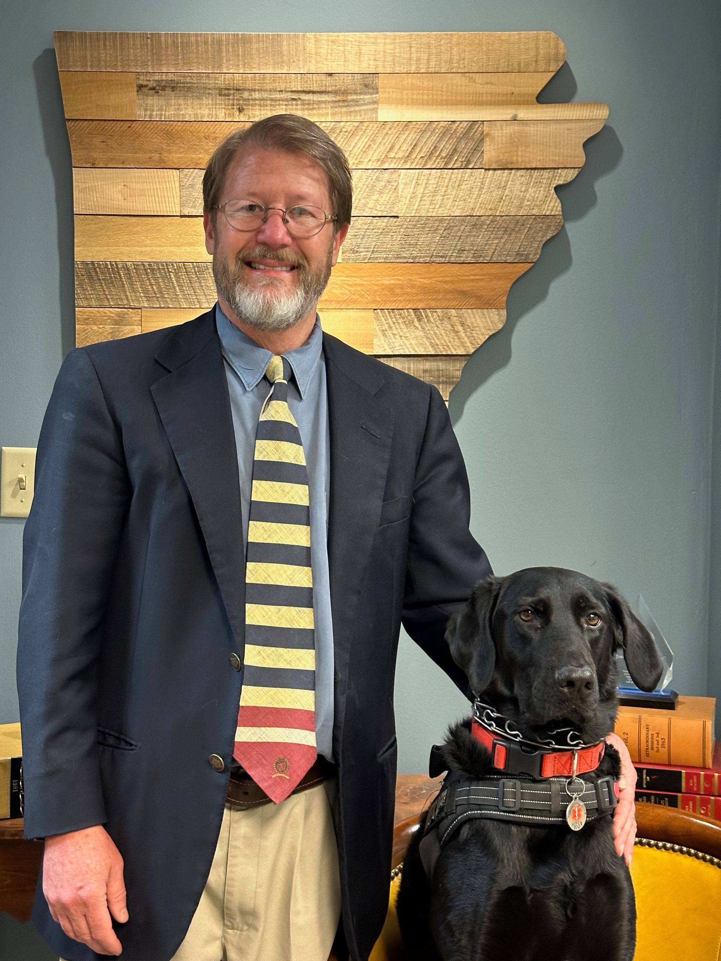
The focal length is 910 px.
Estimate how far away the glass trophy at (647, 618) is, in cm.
183.4
